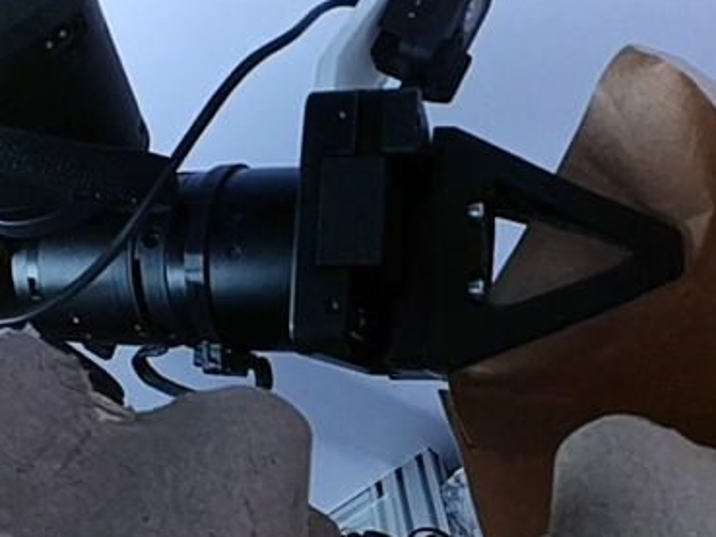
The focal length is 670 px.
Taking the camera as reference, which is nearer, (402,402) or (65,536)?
(65,536)

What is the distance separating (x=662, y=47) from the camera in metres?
0.54

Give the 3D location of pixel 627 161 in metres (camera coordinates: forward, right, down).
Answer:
(0.182, 0.078, -0.031)

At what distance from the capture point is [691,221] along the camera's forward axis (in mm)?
175

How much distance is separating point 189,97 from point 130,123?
387mm

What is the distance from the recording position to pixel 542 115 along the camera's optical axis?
1.852ft

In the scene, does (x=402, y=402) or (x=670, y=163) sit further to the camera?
(x=402, y=402)

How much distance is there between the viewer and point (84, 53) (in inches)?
5.98

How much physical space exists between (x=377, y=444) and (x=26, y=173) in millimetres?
628

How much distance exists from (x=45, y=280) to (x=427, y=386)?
54.1 centimetres

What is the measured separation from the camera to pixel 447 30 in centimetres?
19.8

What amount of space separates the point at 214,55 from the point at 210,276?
39.3 centimetres

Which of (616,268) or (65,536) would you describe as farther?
(616,268)

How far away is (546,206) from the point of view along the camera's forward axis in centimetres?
18.3

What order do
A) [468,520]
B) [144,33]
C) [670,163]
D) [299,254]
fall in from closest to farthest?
[299,254] → [670,163] → [144,33] → [468,520]

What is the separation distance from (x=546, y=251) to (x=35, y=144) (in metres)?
0.14

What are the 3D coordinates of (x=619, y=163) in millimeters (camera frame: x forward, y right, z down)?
(184, 77, -31)

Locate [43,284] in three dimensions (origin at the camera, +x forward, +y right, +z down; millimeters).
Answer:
(197, -100, 5)

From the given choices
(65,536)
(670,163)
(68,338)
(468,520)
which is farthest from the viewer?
(468,520)

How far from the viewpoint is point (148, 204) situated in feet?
0.60

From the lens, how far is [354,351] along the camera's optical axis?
0.16 meters

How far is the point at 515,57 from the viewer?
0.54 meters

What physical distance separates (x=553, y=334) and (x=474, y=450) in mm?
41
